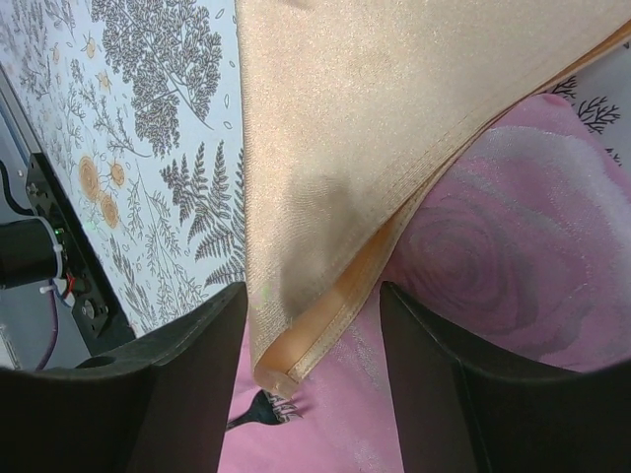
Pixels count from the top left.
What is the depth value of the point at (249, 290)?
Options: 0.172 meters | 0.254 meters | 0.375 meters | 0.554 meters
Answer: 0.172 meters
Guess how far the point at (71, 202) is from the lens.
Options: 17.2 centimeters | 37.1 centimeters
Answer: 37.1 centimeters
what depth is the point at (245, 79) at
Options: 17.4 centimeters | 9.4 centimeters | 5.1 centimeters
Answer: 17.4 centimeters
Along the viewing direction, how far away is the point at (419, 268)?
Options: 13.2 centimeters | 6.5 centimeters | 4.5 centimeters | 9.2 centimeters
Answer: 13.2 centimeters
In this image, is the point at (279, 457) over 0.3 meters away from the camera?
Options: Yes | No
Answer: No
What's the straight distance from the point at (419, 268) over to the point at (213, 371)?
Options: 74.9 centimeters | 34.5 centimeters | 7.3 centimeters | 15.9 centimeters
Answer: 7.3 centimeters
